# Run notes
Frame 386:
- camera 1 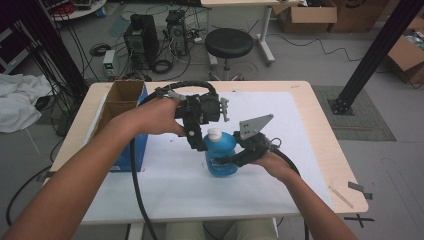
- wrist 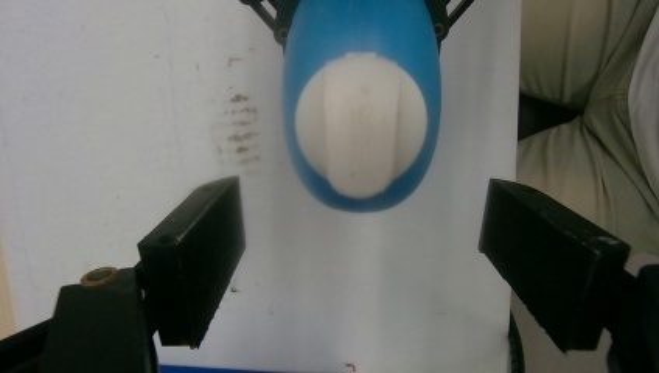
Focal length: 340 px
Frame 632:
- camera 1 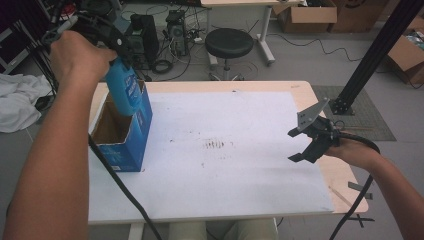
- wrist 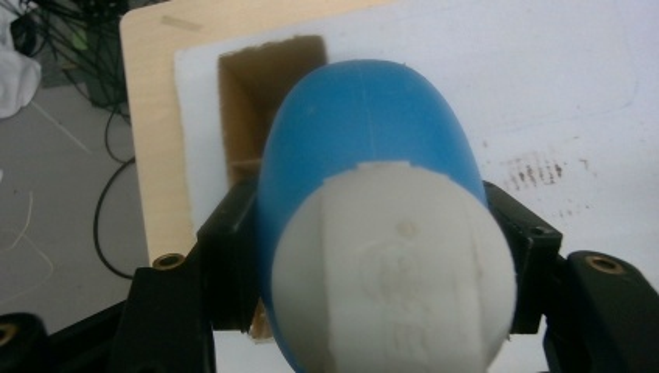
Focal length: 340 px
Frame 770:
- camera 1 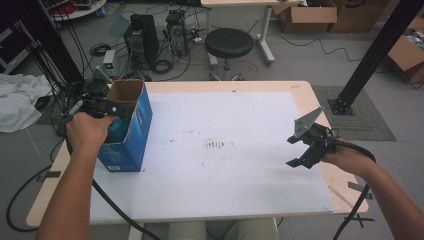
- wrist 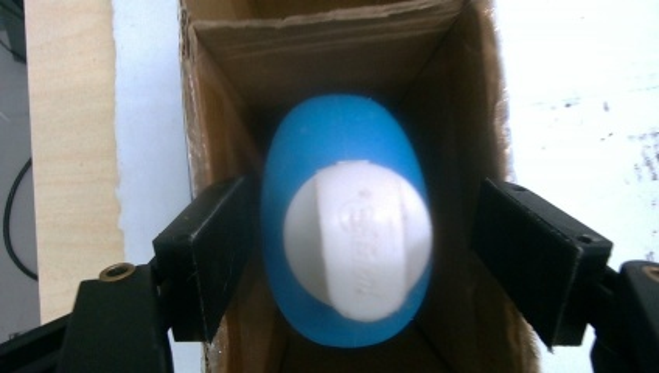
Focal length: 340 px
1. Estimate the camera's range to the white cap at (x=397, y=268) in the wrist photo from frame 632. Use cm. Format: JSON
{"estimate_cm": 5.5}
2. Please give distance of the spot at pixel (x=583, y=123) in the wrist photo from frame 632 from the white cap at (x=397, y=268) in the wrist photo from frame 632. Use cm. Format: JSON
{"estimate_cm": 48.7}
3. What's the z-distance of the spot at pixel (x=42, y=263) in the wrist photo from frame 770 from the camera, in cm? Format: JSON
{"estimate_cm": 27.0}
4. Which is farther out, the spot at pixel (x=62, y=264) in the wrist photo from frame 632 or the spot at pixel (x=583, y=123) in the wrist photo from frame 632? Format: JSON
{"estimate": "spot at pixel (x=62, y=264) in the wrist photo from frame 632"}
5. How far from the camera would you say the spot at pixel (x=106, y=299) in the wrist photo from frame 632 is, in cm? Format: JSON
{"estimate_cm": 114.9}
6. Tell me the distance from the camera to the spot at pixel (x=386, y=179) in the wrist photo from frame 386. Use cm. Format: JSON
{"estimate_cm": 7.8}
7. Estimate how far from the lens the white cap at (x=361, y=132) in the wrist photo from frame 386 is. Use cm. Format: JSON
{"estimate_cm": 7.7}
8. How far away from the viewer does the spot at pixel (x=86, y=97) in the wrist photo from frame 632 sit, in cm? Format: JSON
{"estimate_cm": 119.6}
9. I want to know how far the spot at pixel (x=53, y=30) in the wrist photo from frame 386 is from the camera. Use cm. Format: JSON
{"estimate_cm": 30.6}
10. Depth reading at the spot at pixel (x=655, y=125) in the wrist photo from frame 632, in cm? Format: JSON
{"estimate_cm": 41.1}
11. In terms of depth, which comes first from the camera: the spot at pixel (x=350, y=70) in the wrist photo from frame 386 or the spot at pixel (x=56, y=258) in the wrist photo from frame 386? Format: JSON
{"estimate": "spot at pixel (x=350, y=70) in the wrist photo from frame 386"}
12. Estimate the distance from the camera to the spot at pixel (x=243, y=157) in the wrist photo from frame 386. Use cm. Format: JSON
{"estimate_cm": 30.5}
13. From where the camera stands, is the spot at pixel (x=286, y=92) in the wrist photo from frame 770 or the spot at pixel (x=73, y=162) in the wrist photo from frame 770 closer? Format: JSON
{"estimate": "spot at pixel (x=286, y=92) in the wrist photo from frame 770"}
